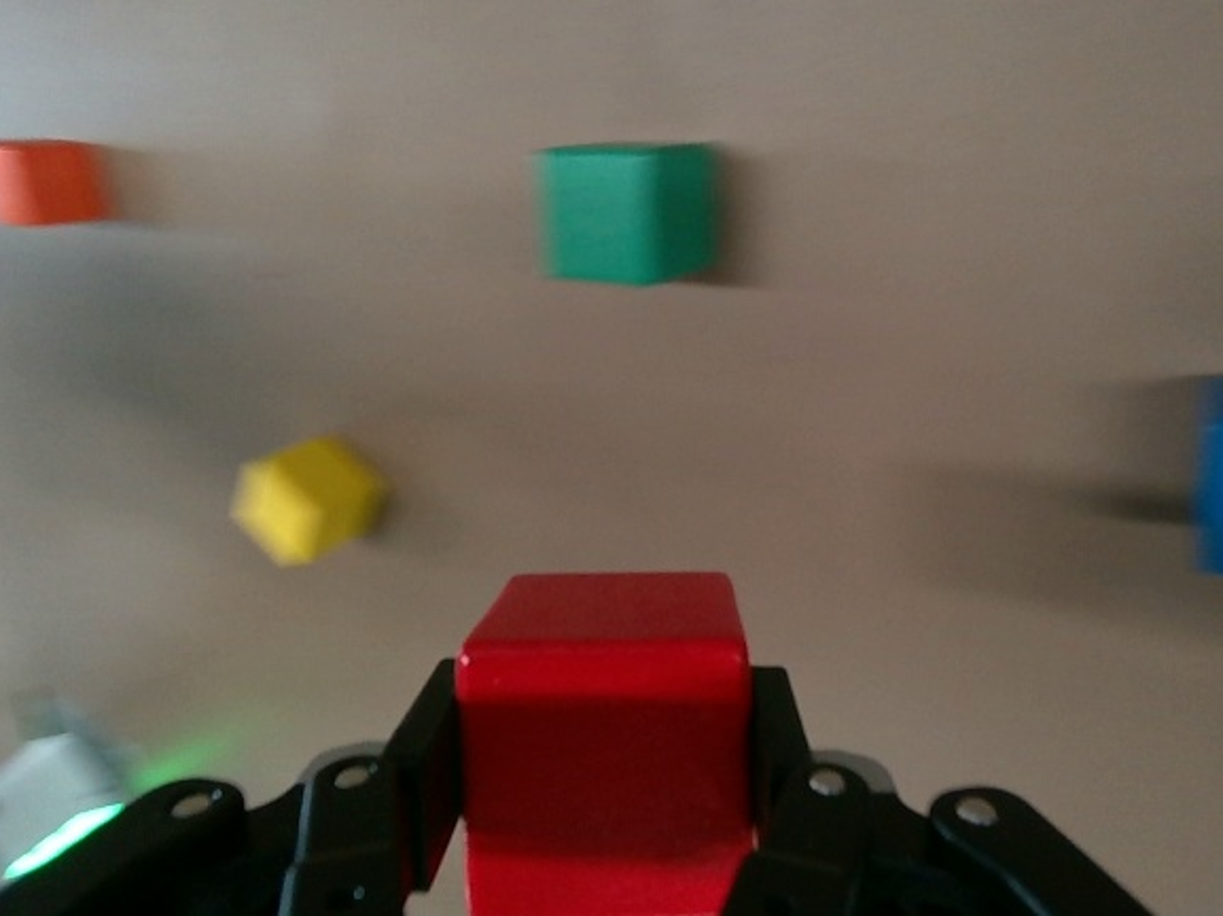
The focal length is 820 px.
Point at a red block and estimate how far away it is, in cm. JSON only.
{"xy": [43, 179], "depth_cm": 51.9}
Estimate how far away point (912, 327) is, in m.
0.31
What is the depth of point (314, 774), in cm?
11.5
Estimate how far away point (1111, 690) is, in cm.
31.0
